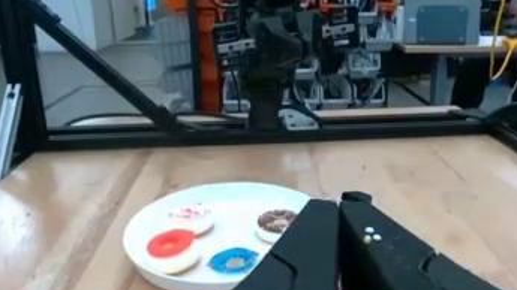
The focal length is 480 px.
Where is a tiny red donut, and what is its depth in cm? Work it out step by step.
Position in the image: (171, 242)
Edges: (148, 252), (194, 234)
Span in pixels = sqrt((194 - 148)^2 + (252 - 234)^2) = 49 px
Actual span: about 4.4 cm
Distance = focal length * actual span / span in pixels = 480 * 4.4 / 49 = 43.1 cm
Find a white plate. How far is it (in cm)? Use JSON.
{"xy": [237, 201], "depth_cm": 53.3}
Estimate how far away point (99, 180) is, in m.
0.616
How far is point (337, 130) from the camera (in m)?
0.752
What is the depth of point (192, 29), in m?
2.448
